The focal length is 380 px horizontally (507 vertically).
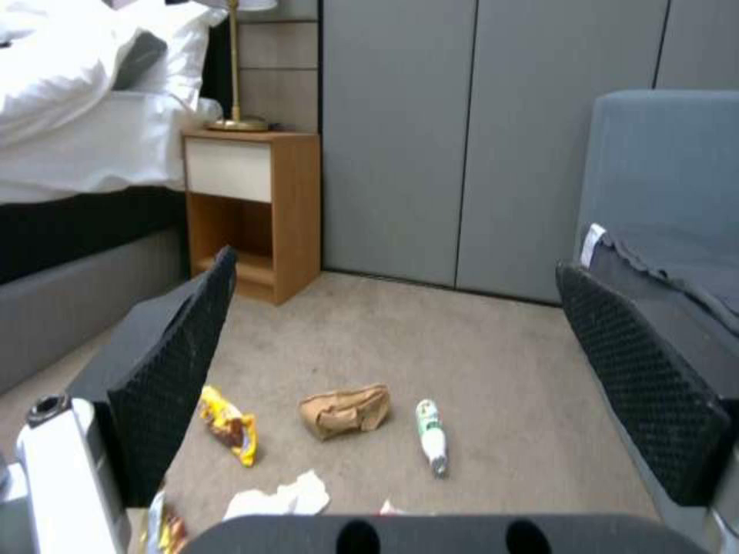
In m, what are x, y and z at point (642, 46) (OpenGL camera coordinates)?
(0.848, 0.540, -1.152)

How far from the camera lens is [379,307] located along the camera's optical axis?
131.3 centimetres

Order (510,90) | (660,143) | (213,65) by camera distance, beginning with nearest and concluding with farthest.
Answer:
(660,143) → (510,90) → (213,65)

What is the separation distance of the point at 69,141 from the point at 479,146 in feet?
4.006

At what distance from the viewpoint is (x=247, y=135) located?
118.0 cm

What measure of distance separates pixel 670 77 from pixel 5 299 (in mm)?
1855

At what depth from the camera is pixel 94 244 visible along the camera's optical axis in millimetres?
1046

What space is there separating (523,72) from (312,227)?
0.848 m

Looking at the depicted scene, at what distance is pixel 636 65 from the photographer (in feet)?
3.826

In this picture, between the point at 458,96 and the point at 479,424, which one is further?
the point at 458,96

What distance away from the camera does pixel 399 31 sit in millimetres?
1317

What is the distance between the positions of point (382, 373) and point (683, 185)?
92.0 cm

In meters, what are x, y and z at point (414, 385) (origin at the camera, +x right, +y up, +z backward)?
(0.109, -0.203, -0.930)

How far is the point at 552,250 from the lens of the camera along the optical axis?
135.9cm

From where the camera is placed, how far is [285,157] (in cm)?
122.9

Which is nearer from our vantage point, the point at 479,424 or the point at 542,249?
the point at 479,424

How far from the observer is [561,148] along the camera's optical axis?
4.172ft

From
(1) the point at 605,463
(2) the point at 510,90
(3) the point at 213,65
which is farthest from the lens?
(3) the point at 213,65

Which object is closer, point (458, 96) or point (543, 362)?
point (543, 362)

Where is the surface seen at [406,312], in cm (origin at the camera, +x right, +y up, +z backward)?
(12.4, -9.2, -128.7)

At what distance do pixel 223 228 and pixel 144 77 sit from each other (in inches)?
18.69

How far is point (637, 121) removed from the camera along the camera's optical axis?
1.042 meters

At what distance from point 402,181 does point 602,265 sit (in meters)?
0.755
